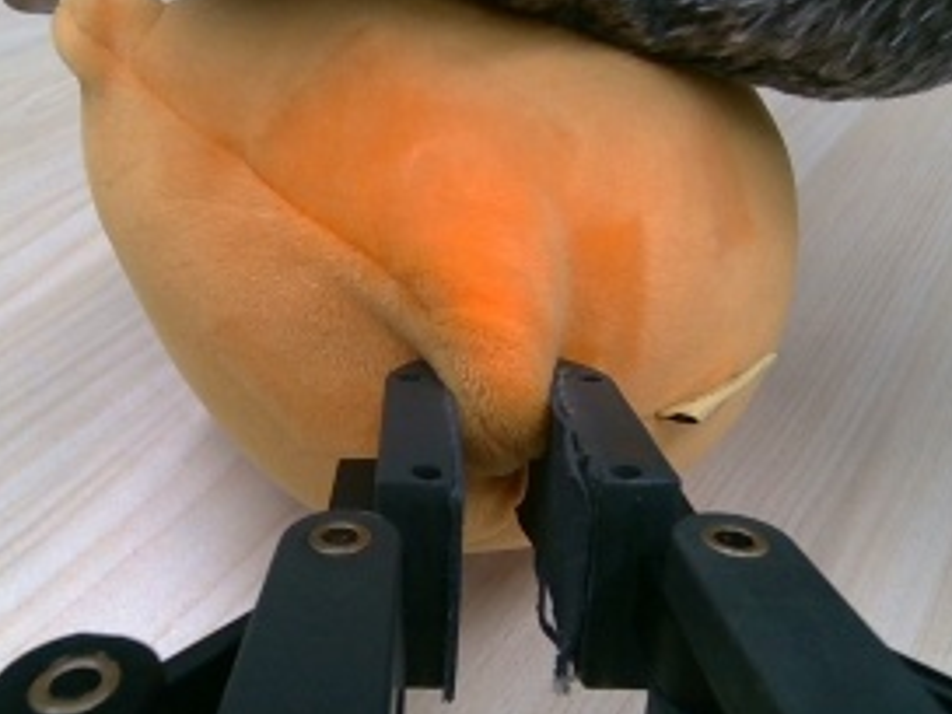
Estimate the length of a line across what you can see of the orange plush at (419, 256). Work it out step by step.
Real span ≈ 11.5 cm
Edges: (88, 166), (770, 352)
Apparent span = √((770 - 88)² + (352 - 166)²) = 707 px
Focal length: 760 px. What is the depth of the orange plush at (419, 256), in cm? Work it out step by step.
Depth = focal length × real span / apparent span = 760 × 11.5 / 707 = 12.4 cm
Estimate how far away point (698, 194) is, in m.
0.127
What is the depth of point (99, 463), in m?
0.185
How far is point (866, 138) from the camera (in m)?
0.296
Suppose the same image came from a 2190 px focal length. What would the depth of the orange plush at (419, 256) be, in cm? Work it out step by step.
Depth = focal length × real span / apparent span = 2190 × 11.5 / 707 = 35.6 cm
